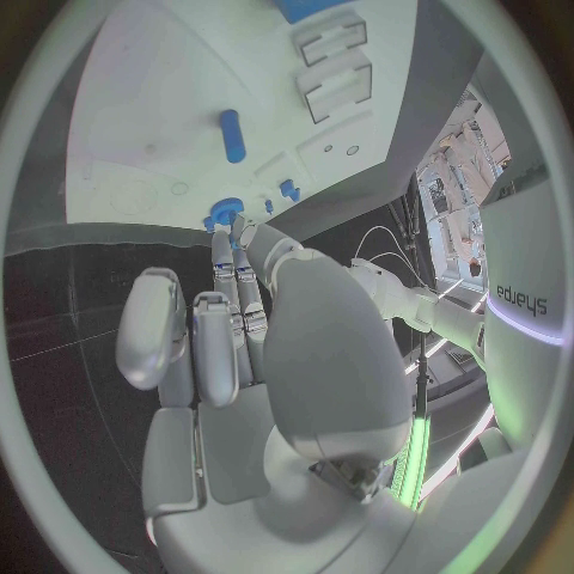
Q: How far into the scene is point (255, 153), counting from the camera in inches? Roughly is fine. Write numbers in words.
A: Seven inches
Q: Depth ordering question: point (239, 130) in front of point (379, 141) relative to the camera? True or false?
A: True
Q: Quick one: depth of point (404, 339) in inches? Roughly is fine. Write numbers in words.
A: Forty-two inches
